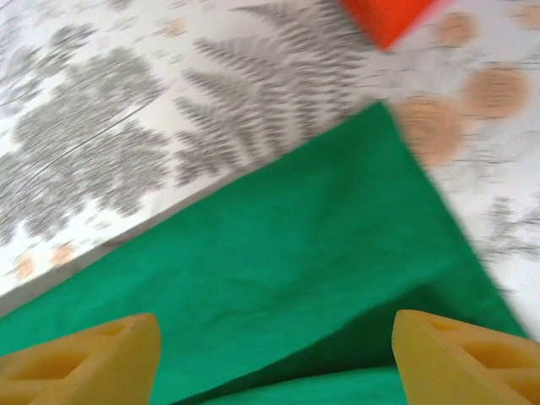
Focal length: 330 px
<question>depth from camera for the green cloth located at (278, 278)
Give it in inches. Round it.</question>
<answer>7</answer>
